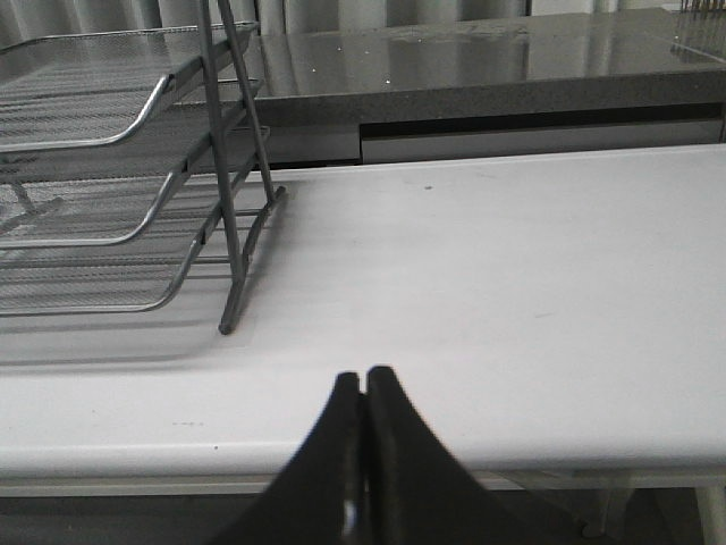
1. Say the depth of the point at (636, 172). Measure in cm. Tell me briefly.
The distance from the camera to the point at (636, 172) is 66.3 cm.
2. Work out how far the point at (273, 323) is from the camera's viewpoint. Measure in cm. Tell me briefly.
Looking through the camera, the point at (273, 323) is about 45.0 cm away.
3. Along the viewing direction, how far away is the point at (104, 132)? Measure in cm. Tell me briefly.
The estimated depth of the point at (104, 132) from the camera is 37.2 cm.
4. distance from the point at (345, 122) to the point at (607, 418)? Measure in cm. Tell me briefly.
The point at (607, 418) lies at a distance from the point at (345, 122) of about 50.0 cm.
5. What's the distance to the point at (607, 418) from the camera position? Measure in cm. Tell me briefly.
Relative to the camera, the point at (607, 418) sits at a depth of 34.1 cm.
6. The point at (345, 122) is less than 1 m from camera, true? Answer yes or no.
Yes
